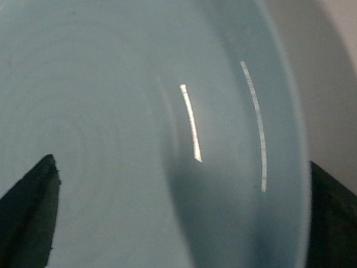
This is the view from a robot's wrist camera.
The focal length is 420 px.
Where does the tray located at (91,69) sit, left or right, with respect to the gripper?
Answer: left
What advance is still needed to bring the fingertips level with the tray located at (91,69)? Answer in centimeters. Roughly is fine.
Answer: about 5cm
